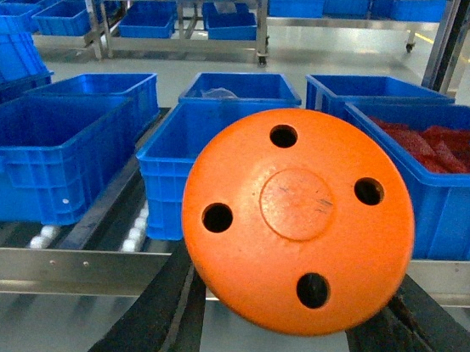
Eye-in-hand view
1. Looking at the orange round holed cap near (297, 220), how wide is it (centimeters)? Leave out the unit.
4.5
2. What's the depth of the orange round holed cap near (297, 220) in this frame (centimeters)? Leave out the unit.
6.5
